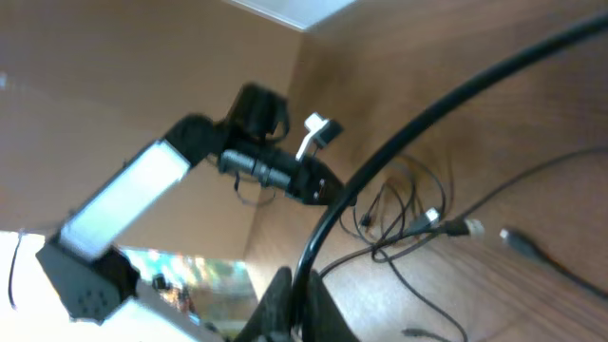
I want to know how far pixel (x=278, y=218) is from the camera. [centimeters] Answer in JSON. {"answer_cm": 83.9}
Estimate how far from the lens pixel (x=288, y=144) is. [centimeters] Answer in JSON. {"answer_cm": 88.6}
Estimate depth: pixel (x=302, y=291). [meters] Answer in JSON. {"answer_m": 0.079}
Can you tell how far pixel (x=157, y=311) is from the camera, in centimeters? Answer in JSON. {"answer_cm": 44.4}
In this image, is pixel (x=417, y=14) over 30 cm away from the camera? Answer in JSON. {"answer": true}
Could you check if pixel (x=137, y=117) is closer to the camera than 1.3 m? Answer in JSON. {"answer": true}
